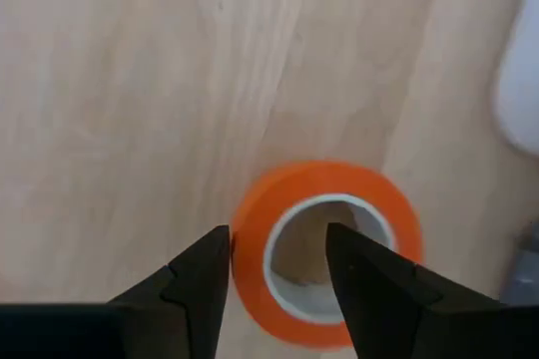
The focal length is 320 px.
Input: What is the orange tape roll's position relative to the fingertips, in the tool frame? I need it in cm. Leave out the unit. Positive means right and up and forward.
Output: 0.5, -1.6, -1.7
